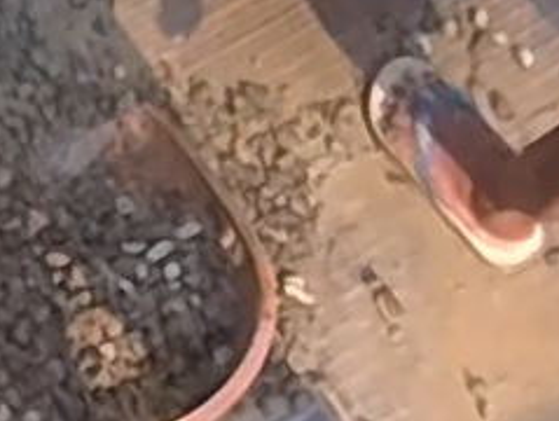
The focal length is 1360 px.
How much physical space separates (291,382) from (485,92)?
1.419 feet

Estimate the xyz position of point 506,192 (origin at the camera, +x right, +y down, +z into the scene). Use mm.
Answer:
(252, -20, 1555)

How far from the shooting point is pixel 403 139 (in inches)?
63.08

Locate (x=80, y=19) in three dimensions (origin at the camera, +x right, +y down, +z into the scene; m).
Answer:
(-0.234, -0.225, 1.597)

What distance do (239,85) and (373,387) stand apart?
1.264 feet

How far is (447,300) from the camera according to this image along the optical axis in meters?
1.585

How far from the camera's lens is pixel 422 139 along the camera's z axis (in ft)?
5.192

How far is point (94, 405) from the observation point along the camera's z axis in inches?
54.61

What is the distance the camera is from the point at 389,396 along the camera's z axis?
60.94 inches

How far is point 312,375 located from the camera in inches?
60.52

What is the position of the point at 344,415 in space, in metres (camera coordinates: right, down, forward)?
(0.072, 0.228, 1.533)

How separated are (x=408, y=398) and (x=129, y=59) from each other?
0.507 meters

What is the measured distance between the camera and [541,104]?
1.676m

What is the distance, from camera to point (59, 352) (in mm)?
1401

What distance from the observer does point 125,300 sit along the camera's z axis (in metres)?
1.438

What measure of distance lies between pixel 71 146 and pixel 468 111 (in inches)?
17.84

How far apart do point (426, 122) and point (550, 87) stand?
0.196m

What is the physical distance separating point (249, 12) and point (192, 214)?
0.277m
